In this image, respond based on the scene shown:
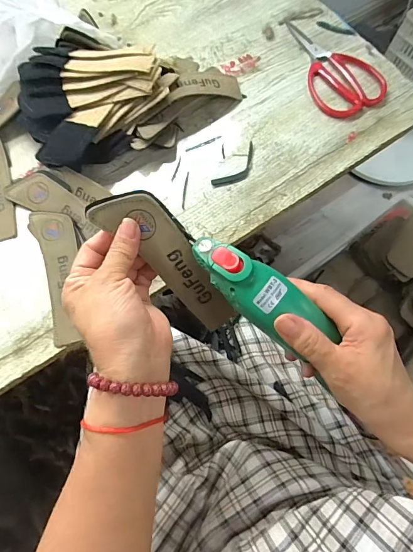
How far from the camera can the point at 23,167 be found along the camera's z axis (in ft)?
1.47

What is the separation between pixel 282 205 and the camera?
0.43 metres

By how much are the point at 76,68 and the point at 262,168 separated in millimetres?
248

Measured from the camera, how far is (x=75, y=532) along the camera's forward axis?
0.723 ft

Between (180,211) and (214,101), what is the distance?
0.578 feet

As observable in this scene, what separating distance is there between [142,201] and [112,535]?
226mm

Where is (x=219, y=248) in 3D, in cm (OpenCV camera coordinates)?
(1.0, -2.0, 26.3)

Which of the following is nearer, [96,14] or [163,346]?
[163,346]

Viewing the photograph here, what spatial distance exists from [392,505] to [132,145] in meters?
0.42

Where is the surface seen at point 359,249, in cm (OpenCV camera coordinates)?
(35.7, -6.2, 83.5)

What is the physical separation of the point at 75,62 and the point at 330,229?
2.599 ft

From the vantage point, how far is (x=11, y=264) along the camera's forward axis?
40.0cm

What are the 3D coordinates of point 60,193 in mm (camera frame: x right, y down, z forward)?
(-173, -98, 424)

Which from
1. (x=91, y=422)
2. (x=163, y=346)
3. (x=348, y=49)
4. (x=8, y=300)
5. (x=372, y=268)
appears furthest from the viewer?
(x=372, y=268)

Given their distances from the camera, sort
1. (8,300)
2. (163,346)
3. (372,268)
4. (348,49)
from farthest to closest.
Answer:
1. (372,268)
2. (348,49)
3. (8,300)
4. (163,346)

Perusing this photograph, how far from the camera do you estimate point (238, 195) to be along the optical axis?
43.5 centimetres

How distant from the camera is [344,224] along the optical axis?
3.362 ft

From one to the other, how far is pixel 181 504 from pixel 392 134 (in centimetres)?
49.5

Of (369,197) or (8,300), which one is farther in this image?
(369,197)

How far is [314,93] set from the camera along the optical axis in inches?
19.27

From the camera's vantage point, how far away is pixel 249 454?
1.161 ft

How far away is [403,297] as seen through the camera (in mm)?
779

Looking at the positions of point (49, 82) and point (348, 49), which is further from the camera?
point (348, 49)
